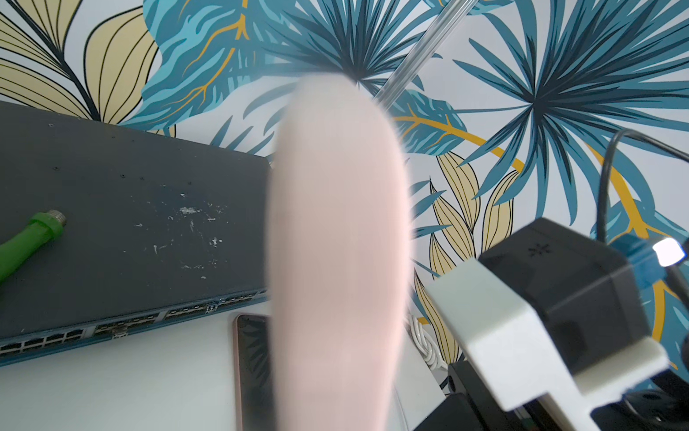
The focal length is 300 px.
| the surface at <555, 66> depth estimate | 57.6 centimetres |
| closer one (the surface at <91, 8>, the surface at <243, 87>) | the surface at <91, 8> |
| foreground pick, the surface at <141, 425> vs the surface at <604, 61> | the surface at <141, 425> |
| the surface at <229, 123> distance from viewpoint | 56.4 centimetres |
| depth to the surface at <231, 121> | 56.6 centimetres |
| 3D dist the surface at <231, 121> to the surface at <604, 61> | 65.6 centimetres |
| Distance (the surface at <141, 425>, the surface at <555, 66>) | 78.7 centimetres |
